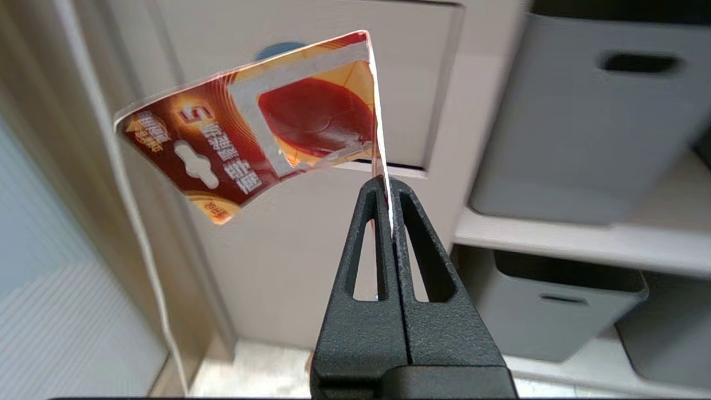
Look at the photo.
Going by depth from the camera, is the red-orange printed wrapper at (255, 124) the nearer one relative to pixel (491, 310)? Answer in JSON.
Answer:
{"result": true}
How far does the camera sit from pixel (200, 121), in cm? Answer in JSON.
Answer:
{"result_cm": 14.6}
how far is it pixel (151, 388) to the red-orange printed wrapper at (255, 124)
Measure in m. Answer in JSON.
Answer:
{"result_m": 0.749}
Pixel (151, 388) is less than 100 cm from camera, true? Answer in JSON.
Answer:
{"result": true}
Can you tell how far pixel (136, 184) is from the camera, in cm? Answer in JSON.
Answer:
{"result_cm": 49.1}
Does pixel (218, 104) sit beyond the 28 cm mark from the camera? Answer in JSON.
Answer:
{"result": false}
